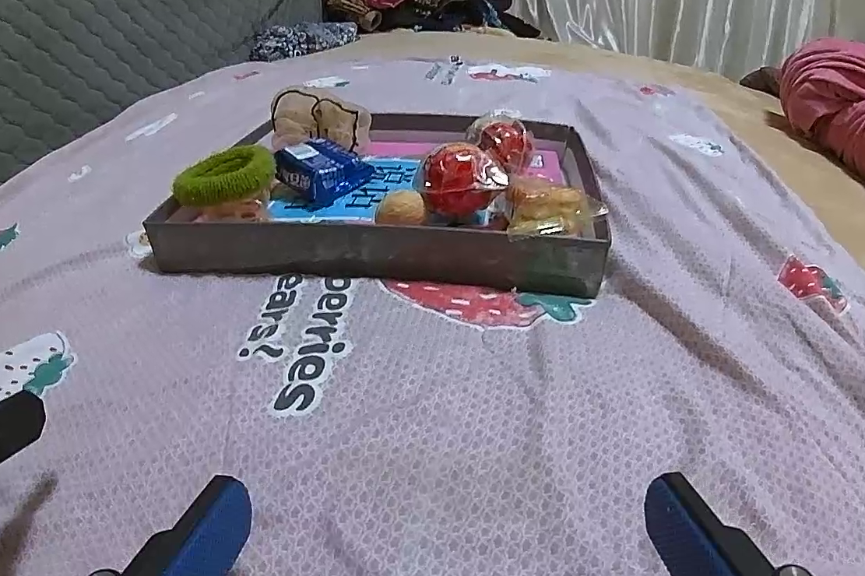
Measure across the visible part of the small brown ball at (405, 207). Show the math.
Physical size ≈ 2.9 cm
Edges: (377, 207), (425, 207)
Size in the image = 425 − 377 = 48 px
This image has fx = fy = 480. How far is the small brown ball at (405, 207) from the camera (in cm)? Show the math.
Depth = focal length × physical size / size in the image = 480 × 2.9 / 48 = 29.0 cm
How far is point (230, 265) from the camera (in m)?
0.278
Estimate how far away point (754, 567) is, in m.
0.068
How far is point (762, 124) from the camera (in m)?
0.694
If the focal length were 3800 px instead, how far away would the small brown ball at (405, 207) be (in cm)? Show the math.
Depth = focal length × physical size / size in the image = 3800 × 2.9 / 48 = 229.6 cm
